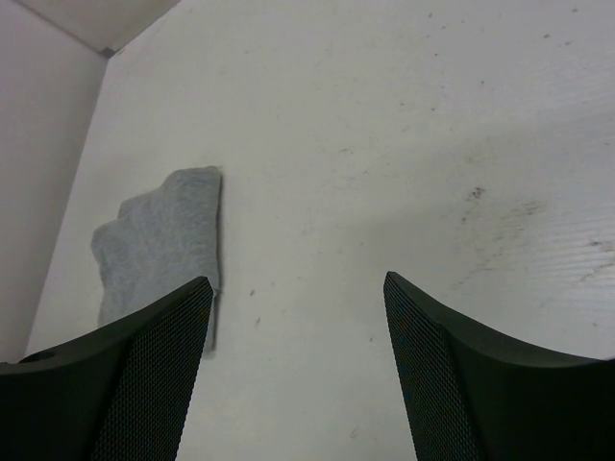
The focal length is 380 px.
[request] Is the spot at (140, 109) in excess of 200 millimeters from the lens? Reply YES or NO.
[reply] YES
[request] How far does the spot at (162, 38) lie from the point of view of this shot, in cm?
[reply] 62.6 centimeters
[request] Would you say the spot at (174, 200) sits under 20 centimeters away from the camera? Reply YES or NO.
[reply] NO
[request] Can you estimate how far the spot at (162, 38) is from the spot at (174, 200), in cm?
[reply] 39.6 centimeters
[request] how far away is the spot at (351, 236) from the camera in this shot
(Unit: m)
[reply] 0.285 meters
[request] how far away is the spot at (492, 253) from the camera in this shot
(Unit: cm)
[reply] 22.0 centimeters
